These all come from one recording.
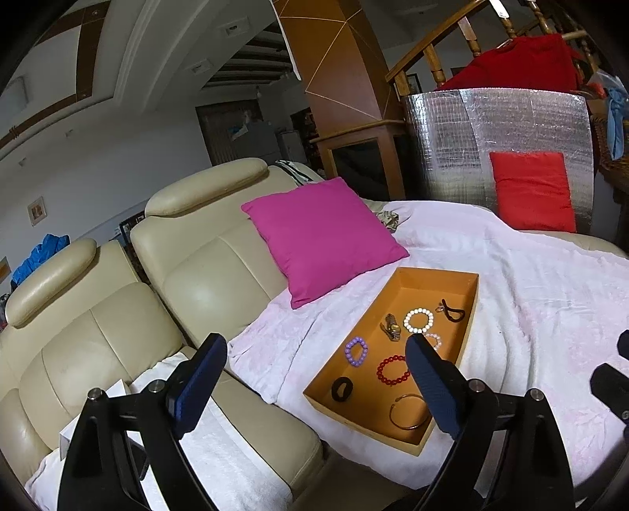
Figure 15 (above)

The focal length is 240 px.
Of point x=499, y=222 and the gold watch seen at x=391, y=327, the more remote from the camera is point x=499, y=222.
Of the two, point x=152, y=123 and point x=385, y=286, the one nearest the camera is point x=385, y=286.
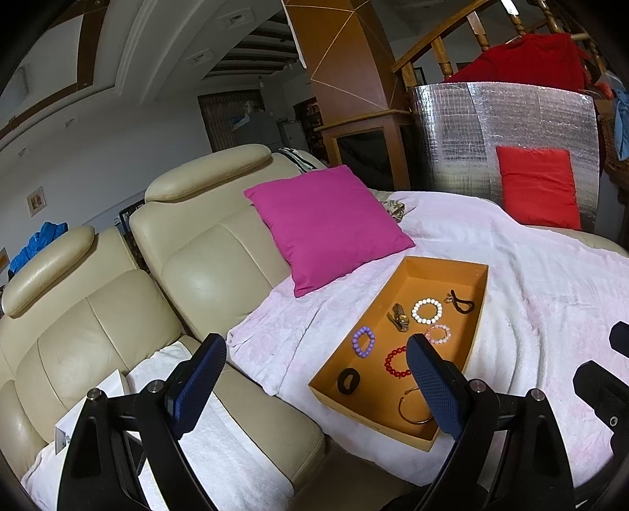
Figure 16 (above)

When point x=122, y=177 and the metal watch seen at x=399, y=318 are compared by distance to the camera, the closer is the metal watch seen at x=399, y=318.
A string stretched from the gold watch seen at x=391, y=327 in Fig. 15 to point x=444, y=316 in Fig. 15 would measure 5 inches.
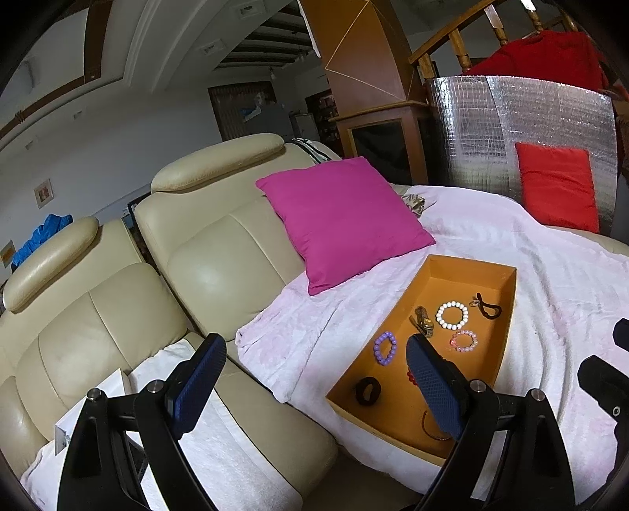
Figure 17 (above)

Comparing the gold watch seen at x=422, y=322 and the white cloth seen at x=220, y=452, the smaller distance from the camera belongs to the white cloth.
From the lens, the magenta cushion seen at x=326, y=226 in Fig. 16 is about 25 inches away.
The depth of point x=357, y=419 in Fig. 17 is 10 inches.
